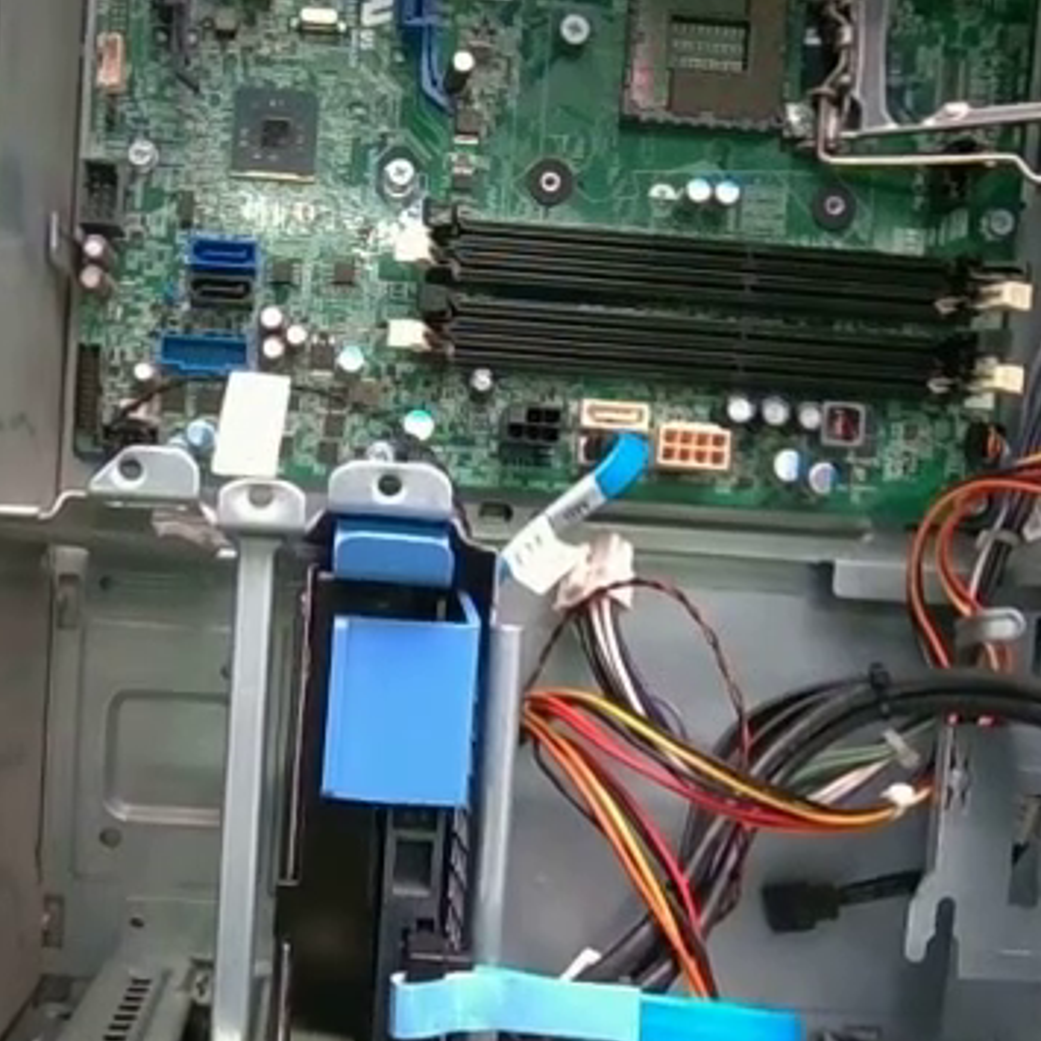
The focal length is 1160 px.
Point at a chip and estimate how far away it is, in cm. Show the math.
Position in the image: (274, 118)
Edges: (272, 176), (278, 88)
Size in pixels = √((278 − 272)² + (176 − 88)²) = 88 px
Physical size ≈ 2.3 cm
Distance = focal length × physical size ÷ size in pixels = 1160 × 2.3 ÷ 88 = 30.3 cm
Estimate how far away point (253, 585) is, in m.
0.169
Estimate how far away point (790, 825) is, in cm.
25.7
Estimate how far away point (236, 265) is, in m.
0.298
